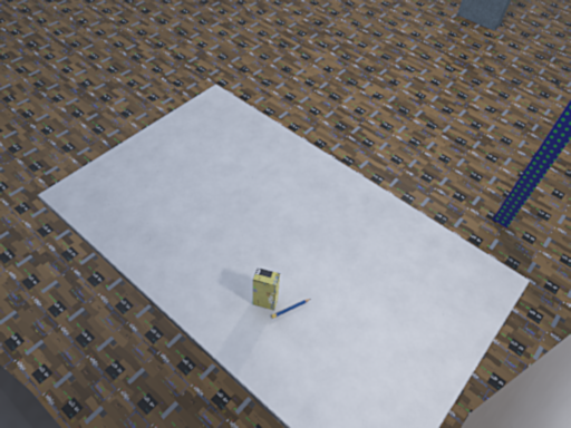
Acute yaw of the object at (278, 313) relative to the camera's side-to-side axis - 28°
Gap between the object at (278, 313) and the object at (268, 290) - 0.3 inches
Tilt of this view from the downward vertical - 38°
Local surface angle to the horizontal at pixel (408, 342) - 0°
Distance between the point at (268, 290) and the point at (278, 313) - 3.1 inches
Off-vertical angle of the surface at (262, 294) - 0°
